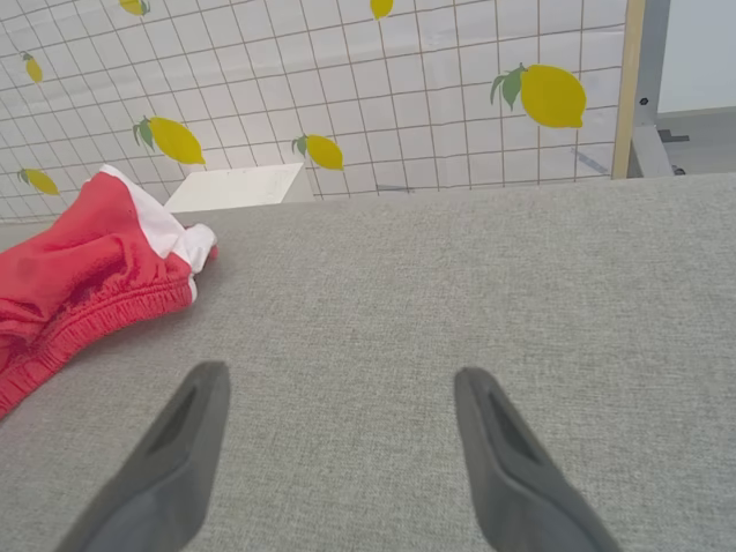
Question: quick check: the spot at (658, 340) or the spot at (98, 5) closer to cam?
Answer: the spot at (658, 340)

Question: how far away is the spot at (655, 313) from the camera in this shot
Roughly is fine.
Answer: 24 cm

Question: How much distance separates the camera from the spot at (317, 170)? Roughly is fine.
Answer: 95 cm

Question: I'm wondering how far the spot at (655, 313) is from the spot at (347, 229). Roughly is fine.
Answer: 17 cm

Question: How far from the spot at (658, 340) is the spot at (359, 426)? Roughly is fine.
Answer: 12 cm

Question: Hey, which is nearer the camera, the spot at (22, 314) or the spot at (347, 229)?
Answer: the spot at (22, 314)

